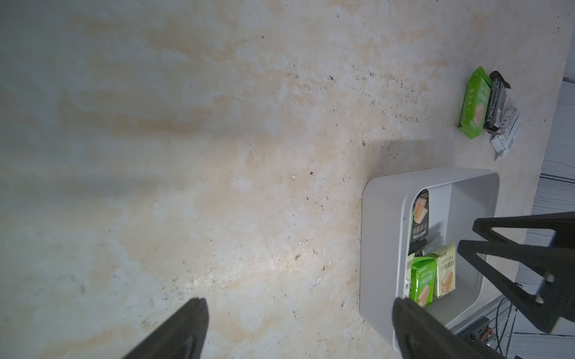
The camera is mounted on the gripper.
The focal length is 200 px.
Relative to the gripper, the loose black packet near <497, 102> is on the right.
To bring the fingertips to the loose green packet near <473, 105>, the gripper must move 25.5 cm right, 5.3 cm up and 23.3 cm forward.
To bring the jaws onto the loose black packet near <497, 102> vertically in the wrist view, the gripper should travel 5.4 cm up.
